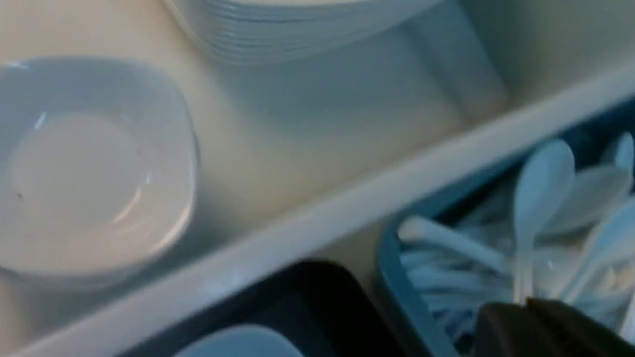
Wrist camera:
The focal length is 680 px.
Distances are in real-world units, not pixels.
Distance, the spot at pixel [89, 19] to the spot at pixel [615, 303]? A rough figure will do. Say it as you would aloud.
Forty centimetres.
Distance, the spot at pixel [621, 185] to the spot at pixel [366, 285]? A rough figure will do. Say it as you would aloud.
Eighteen centimetres.
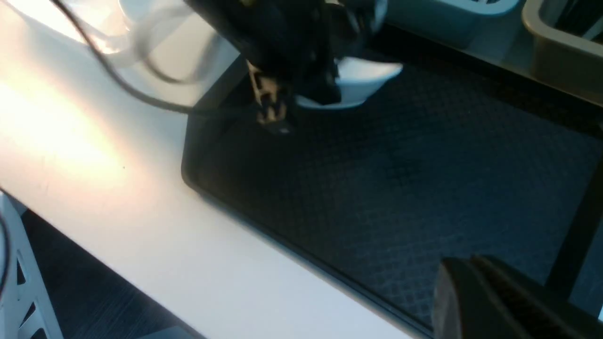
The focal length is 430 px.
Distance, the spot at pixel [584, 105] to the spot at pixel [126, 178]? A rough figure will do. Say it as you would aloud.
Fifty-two centimetres.
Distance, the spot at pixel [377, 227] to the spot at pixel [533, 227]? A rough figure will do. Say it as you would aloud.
Fifteen centimetres.
